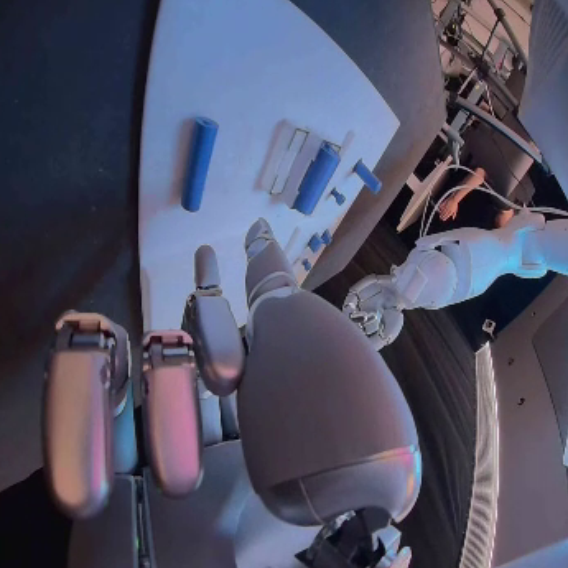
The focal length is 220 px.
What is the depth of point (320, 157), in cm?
18.0
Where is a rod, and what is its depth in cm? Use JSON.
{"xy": [200, 162], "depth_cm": 11.7}
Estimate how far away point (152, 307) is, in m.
0.205
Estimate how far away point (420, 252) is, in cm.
33.9
